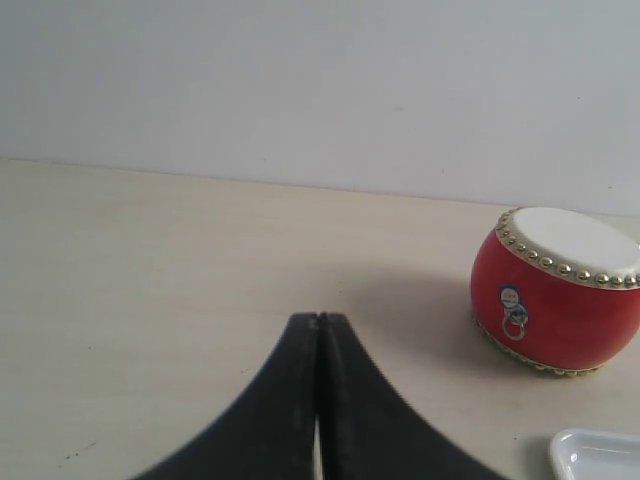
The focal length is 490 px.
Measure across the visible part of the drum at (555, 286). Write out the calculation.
Actual size ≈ 14.3 cm
Opposite edges: (555, 209), (555, 372)
Size in the image = 372 - 209 = 163 px
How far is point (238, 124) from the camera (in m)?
0.659
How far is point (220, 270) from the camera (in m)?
0.494
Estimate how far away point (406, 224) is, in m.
0.637
